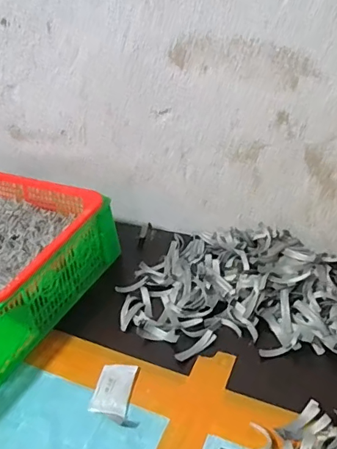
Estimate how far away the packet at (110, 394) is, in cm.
51.8
